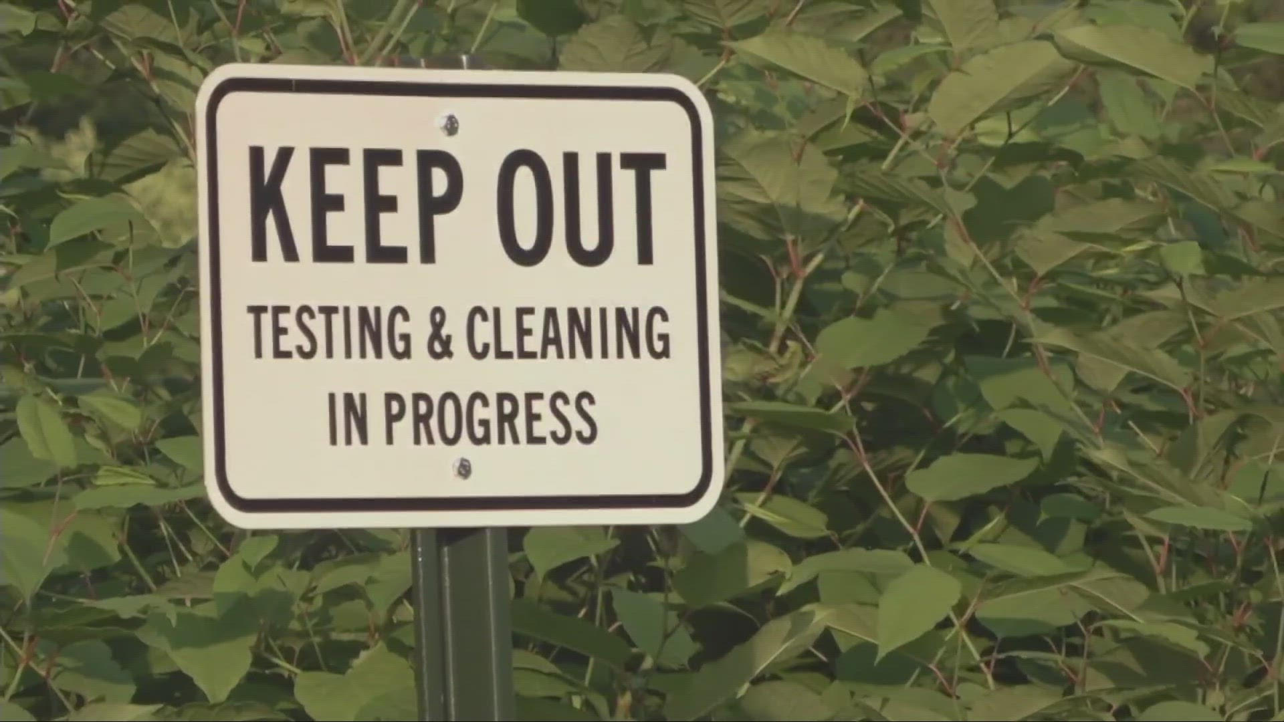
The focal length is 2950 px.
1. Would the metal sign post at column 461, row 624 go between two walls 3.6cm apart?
No.
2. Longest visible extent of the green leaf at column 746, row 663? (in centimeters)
19cm.
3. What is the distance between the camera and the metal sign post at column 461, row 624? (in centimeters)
239cm.
